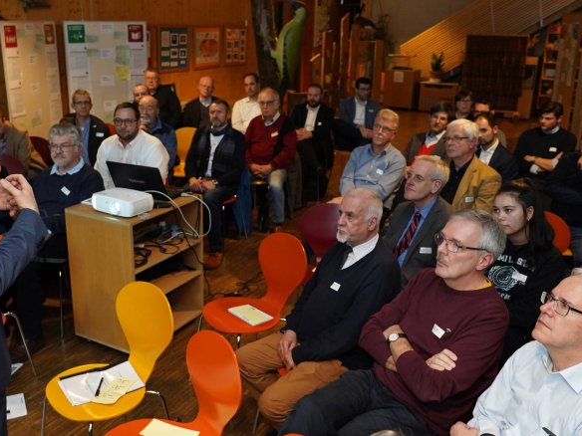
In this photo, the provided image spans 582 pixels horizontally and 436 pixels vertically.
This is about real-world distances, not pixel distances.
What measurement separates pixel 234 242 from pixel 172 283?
201 centimetres

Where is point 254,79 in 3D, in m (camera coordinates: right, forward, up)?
(-0.48, 7.71, 1.84)

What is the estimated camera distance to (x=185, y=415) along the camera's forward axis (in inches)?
130

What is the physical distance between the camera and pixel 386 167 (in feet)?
16.6

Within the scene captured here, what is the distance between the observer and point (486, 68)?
1425cm

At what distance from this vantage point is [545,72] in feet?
46.5

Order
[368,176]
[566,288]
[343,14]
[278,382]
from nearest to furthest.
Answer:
[566,288] → [278,382] → [368,176] → [343,14]

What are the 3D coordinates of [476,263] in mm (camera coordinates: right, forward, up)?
(788, 2536, -193)

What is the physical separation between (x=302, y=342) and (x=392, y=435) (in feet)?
2.96

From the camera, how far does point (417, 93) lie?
15.1m

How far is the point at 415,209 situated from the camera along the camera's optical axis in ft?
12.5

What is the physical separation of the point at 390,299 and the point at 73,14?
6.35 metres

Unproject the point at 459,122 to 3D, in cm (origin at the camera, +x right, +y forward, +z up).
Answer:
(121, 427, 68)

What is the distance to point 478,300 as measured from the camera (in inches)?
98.2

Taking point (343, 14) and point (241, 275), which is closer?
point (241, 275)

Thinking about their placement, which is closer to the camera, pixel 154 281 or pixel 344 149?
pixel 154 281

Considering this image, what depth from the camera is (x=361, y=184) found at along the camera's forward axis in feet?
16.9

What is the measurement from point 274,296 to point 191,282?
869 millimetres

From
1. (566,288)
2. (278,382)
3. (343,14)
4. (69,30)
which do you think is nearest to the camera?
(566,288)

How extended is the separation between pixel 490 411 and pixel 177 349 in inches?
91.4

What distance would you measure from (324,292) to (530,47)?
44.7 ft

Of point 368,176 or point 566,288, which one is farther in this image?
point 368,176

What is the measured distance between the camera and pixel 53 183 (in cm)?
410
